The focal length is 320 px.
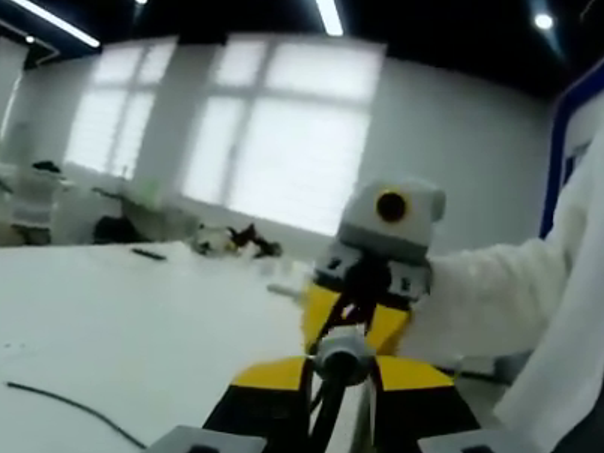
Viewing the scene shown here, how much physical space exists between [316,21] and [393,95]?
1.082m

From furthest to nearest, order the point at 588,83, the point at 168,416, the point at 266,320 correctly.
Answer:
the point at 588,83
the point at 266,320
the point at 168,416

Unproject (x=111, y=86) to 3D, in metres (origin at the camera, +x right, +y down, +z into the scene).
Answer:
(-2.442, -1.691, 3.182)

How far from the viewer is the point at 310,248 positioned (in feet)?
8.497

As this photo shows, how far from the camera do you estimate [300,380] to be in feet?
0.288

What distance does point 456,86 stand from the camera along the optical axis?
228.0 cm

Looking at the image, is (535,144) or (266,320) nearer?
(266,320)

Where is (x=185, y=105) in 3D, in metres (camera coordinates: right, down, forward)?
(-1.206, -1.192, 2.896)

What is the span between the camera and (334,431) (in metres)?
0.481

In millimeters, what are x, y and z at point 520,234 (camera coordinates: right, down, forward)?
(1769, 85, 2144)

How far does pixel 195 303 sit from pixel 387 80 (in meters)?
2.350

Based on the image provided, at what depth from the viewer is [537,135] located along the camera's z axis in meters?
2.085

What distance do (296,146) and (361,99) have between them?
686 mm

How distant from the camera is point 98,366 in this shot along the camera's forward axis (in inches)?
18.43

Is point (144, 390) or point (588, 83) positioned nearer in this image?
point (144, 390)

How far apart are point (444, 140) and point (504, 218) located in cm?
81.3

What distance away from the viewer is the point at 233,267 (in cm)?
154.2

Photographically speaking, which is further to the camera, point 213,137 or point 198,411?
point 213,137

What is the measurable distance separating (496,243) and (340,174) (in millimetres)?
1405

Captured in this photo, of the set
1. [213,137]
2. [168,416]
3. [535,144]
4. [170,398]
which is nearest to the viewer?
[168,416]

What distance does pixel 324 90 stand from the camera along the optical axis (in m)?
2.569

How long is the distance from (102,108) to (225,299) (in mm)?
3527

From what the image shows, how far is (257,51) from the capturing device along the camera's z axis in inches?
107.43
